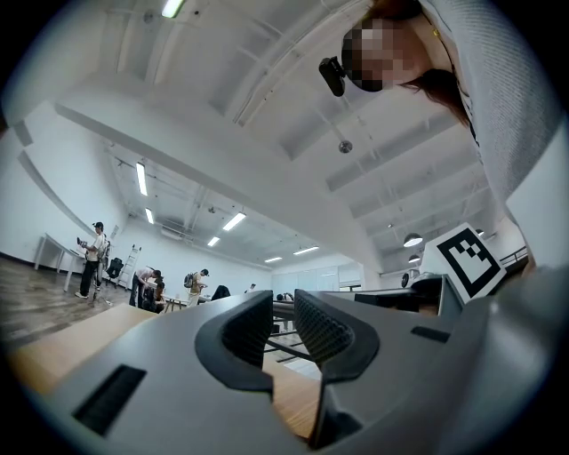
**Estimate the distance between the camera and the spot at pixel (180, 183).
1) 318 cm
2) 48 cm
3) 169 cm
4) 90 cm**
1

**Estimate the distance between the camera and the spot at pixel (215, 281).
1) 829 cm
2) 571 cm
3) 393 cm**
2

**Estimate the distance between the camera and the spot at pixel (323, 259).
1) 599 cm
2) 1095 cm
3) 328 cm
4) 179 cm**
1

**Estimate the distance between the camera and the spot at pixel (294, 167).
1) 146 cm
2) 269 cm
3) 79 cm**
2

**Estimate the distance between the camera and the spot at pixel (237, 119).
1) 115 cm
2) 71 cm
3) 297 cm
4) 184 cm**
4

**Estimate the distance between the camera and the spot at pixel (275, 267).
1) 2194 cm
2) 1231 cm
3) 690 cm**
3

